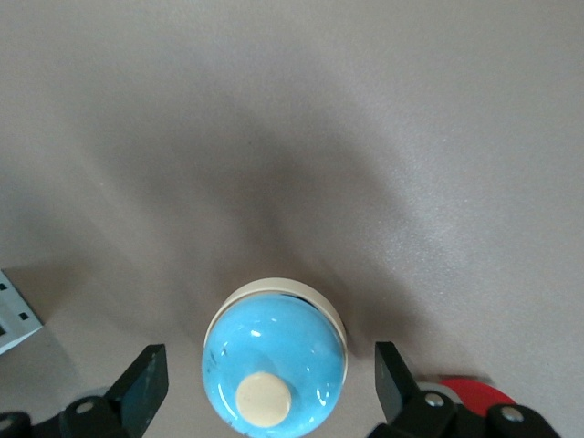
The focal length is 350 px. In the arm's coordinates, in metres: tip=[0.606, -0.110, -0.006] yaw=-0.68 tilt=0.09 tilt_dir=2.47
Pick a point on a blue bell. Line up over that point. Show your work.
Blue bell: at (275, 360)
Going straight down, the gripper lands at: (270, 348)
Gap right in the image ≈ 0.007 m
Gap up in the image ≈ 0.016 m (as if seen from straight overhead; perspective puts the point's pixel below the landing spot)
Image right, in the arm's axes = (cos(yaw), sin(yaw)) = (cos(-0.68), sin(-0.68)) = (0.778, -0.629)
Image up, in the arm's axes = (-sin(yaw), cos(yaw)) = (0.629, 0.778)
Move = gap right · image right + gap up · image up = 0.007 · (0.778, -0.629) + 0.016 · (0.629, 0.778) = (0.016, 0.008) m
Goal = tip + move = (0.606, -0.110) + (0.016, 0.008) = (0.622, -0.102) m
Length of the move = √(0.016² + 0.008²) = 0.018 m
Lined up already (within 0.02 m)? 0.018 < 0.02, so yes
